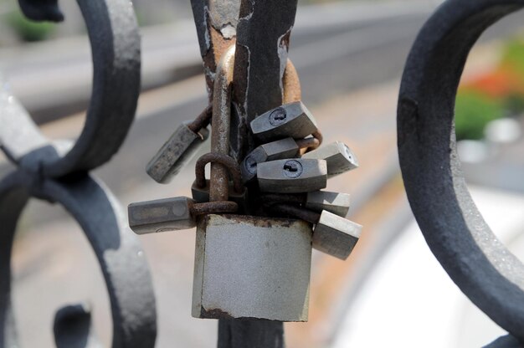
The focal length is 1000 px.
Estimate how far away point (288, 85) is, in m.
0.46
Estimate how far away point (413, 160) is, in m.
0.41
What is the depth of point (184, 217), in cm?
43.9
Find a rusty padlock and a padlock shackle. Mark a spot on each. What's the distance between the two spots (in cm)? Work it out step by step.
Rusty padlock: pixel (248, 244), depth ≈ 43.1 cm
Padlock shackle: pixel (222, 128), depth ≈ 45.2 cm
Difference in the image plane ≈ 5.2 cm
Depth difference = 45.2 − 43.1 = 2.1 cm
Straight-line distance = √(difference in the image plane² + depth difference²) = √(5.2² + 2.1²) = 5.6 cm
